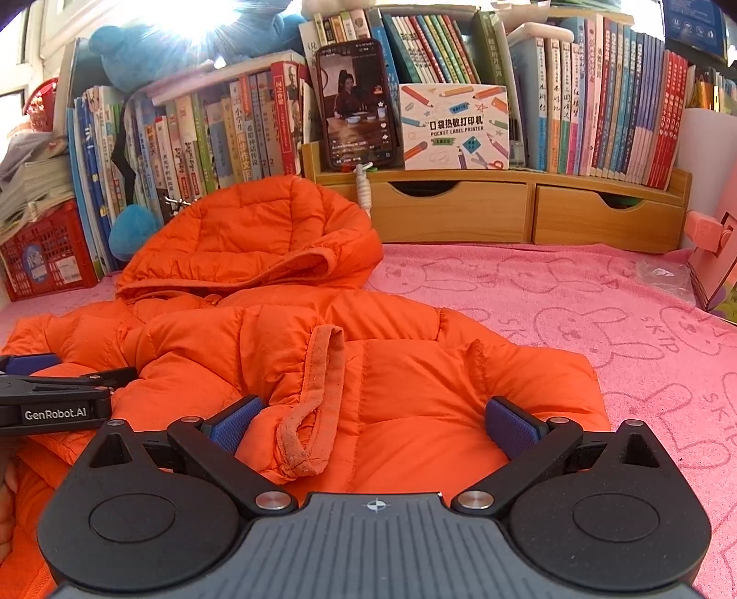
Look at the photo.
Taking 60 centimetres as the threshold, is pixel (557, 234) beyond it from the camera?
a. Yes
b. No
b. No
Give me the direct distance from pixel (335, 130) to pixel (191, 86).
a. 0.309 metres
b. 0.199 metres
b. 0.199 metres
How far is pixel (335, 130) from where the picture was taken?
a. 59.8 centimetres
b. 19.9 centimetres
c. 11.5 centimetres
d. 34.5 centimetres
d. 34.5 centimetres
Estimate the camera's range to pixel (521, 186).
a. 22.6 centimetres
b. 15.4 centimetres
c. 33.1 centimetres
c. 33.1 centimetres
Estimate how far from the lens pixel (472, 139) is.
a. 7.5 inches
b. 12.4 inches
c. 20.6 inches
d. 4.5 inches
b. 12.4 inches
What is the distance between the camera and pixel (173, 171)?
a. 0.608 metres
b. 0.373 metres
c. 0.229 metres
b. 0.373 metres
